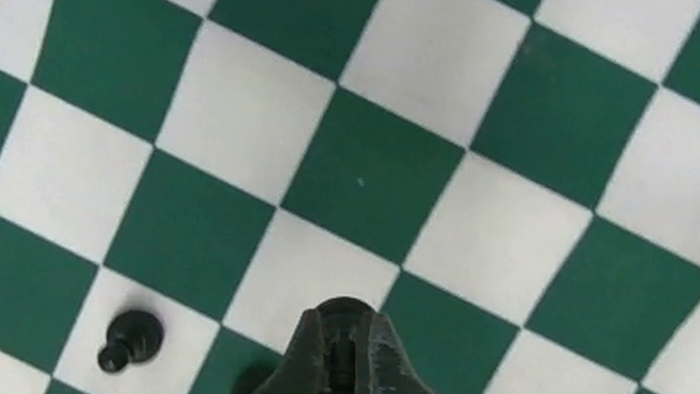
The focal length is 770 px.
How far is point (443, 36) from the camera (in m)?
0.20
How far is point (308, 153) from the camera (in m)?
0.20
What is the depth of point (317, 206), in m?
0.21
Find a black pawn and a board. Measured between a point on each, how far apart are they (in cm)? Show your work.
Black pawn: at (134, 332), depth ~ 21.0 cm
Board: at (359, 48), depth ~ 19.8 cm
Difference across the image ~ 9.7 cm
Depth difference = 21.0 - 19.8 = 1.2 cm
Distance = sqrt(difference across the image**2 + depth difference**2) = sqrt(9.7**2 + 1.2**2) = 9.8 cm
